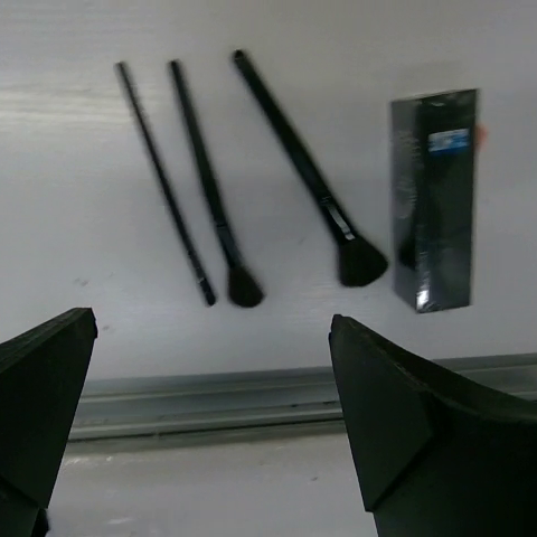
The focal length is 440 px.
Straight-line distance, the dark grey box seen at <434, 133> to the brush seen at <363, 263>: 4.0 inches.
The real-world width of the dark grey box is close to 2.0 inches.
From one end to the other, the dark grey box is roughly 5.6 inches.
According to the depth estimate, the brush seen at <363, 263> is 12.9 inches from the camera.
